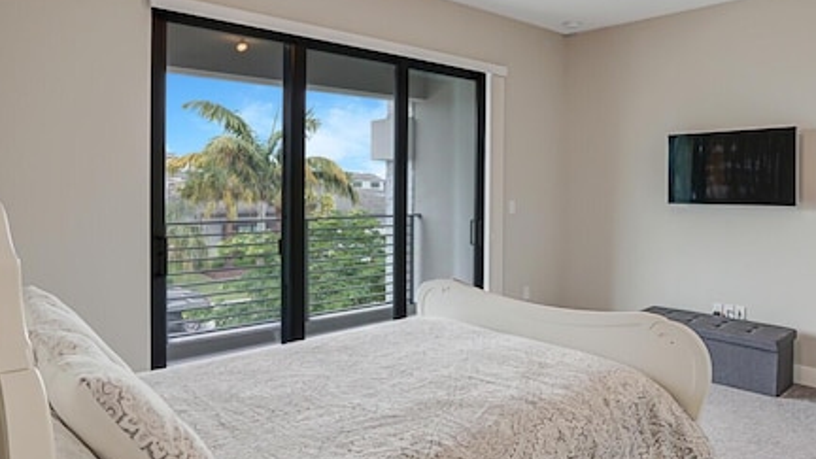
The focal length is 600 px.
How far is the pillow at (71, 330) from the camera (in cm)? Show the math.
Edges: (39, 288), (126, 371)
Actual span ≈ 26.2 cm
Span in pixels = sqrt((126 - 39)^2 + (371 - 288)^2) = 120 px
Depth = focal length * actual span / span in pixels = 600 * 26.2 / 120 = 131.0 cm
